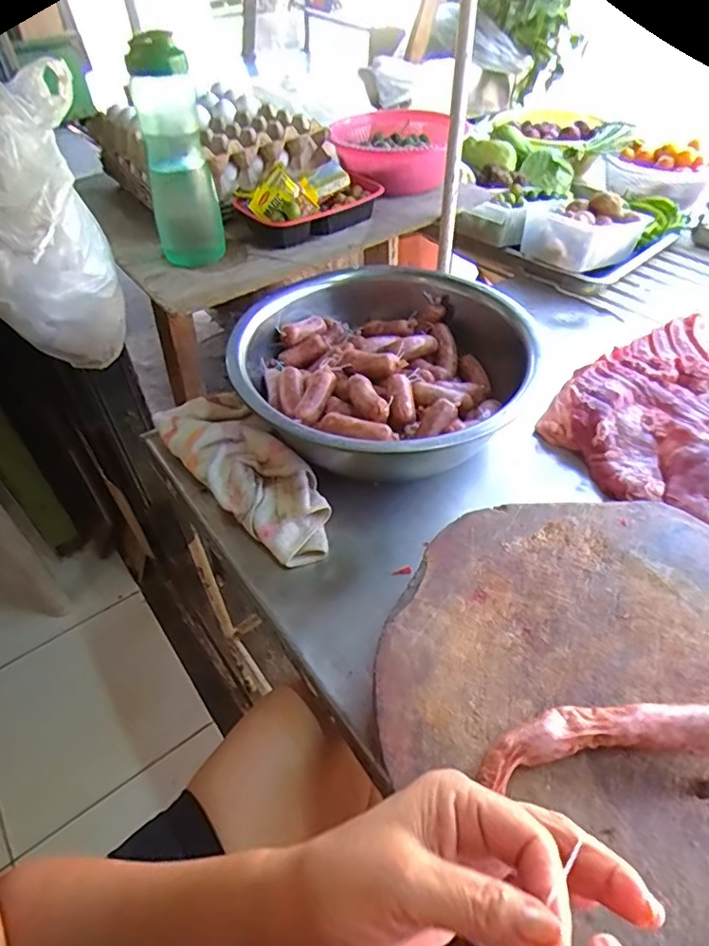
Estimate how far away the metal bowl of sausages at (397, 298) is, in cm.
73.0
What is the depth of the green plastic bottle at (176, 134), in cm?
74.1
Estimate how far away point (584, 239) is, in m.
1.00
